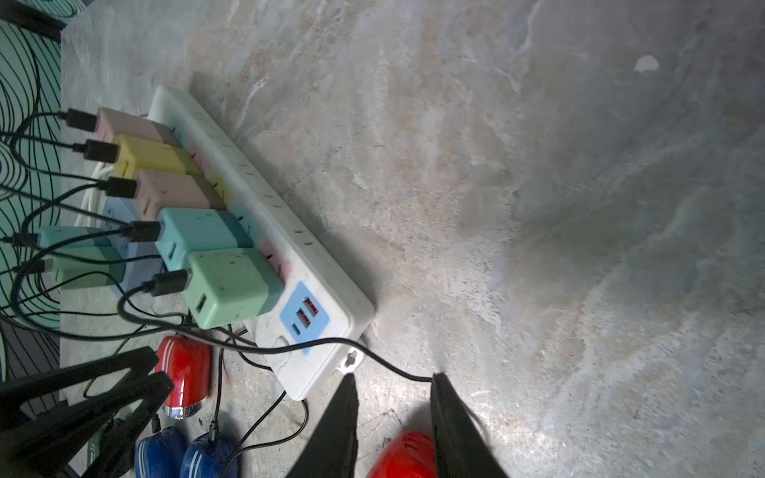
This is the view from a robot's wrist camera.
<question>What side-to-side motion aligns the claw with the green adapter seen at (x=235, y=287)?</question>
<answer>9.3cm to the left.</answer>
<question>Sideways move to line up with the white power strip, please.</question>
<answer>4.3cm to the left.</answer>
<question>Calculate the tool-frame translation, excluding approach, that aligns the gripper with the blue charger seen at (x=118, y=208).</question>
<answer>31.0cm to the left, 2.1cm down.</answer>
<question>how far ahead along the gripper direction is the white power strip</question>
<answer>7.1cm.</answer>
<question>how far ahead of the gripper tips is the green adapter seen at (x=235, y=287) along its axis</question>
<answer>6.7cm.</answer>
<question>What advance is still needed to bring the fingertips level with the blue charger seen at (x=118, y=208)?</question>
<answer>21.9cm.</answer>
